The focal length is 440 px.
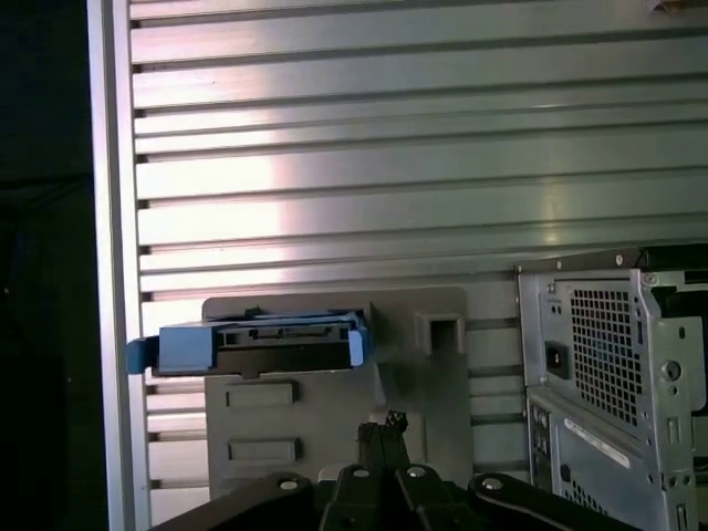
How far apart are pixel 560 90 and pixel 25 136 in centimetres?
139.4

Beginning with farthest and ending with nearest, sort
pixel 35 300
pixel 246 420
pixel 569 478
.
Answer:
pixel 35 300
pixel 246 420
pixel 569 478

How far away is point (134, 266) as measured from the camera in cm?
37.3

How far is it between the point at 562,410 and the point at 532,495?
0.21 metres

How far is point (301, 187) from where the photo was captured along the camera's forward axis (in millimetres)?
371

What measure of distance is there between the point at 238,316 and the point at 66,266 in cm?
107.2

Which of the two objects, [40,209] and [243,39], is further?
[40,209]

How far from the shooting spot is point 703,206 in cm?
36.3

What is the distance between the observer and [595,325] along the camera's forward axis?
267mm

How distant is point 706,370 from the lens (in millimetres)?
196

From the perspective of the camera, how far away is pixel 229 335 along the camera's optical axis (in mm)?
215

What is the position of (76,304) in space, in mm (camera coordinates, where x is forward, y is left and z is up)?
(1167, 740, -89)

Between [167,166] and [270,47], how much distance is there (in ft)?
0.44

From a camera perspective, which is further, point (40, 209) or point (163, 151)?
point (40, 209)

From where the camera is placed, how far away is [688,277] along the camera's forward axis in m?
0.20

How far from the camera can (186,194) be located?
1.227ft

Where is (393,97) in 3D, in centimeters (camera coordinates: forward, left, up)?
(37.1, -3.5, 14.7)
